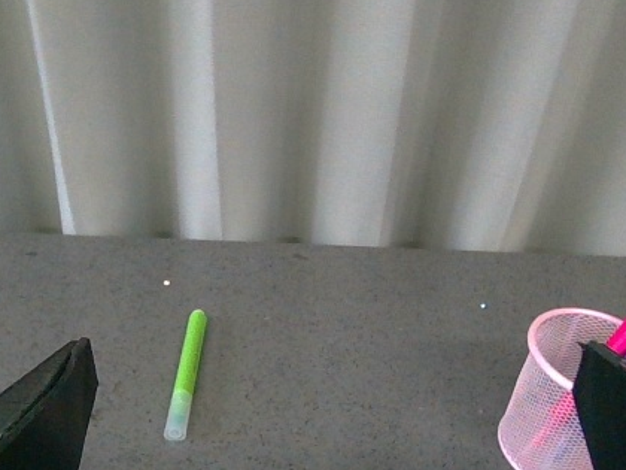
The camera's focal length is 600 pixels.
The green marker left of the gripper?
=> yep
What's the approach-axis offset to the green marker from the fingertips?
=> 0.235 meters
